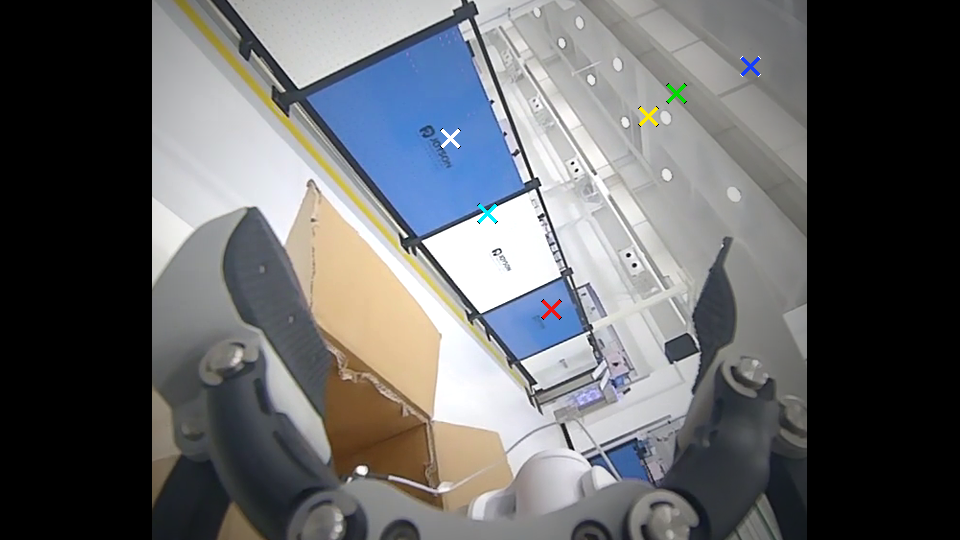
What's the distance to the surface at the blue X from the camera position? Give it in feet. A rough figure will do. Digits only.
26

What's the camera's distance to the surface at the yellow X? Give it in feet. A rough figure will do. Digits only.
32

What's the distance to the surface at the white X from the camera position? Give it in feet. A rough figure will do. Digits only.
10

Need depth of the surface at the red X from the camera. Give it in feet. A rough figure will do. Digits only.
17

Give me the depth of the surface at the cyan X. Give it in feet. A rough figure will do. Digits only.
12

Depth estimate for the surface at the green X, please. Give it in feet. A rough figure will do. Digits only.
29

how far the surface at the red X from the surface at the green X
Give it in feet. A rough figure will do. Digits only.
21

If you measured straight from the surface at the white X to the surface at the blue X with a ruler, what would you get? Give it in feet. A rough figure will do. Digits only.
26

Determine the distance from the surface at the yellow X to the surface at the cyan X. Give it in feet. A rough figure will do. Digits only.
25

